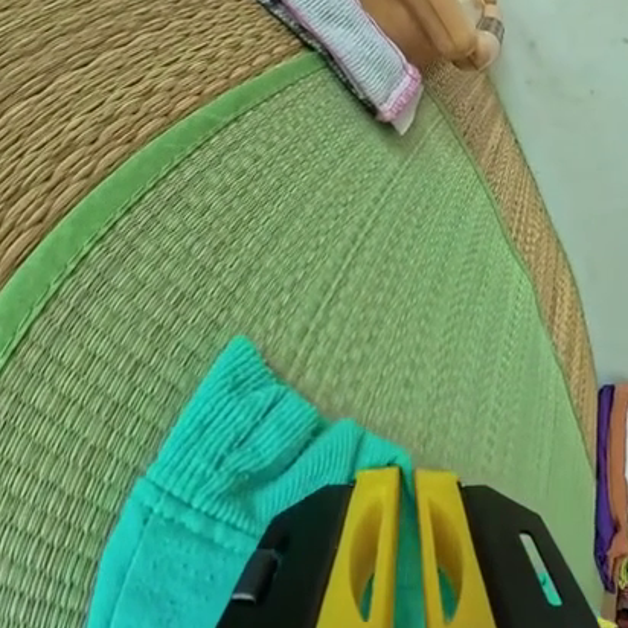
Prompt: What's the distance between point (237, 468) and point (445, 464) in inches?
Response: 7.9

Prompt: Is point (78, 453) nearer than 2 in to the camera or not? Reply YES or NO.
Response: NO

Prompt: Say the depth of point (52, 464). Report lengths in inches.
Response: 4.6

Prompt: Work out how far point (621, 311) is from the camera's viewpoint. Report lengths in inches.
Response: 34.9

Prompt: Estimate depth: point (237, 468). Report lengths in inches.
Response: 6.3

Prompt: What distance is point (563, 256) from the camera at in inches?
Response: 32.9

